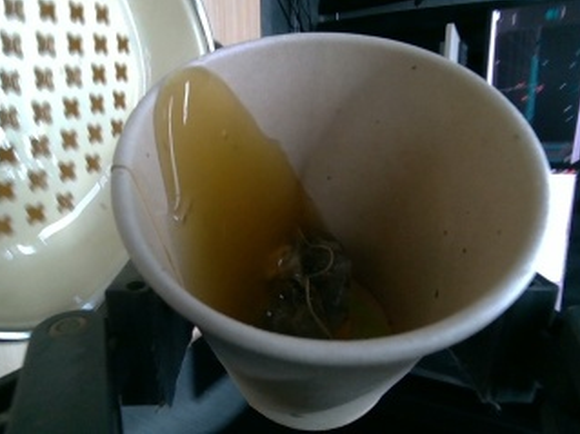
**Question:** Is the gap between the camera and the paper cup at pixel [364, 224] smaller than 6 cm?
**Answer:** No

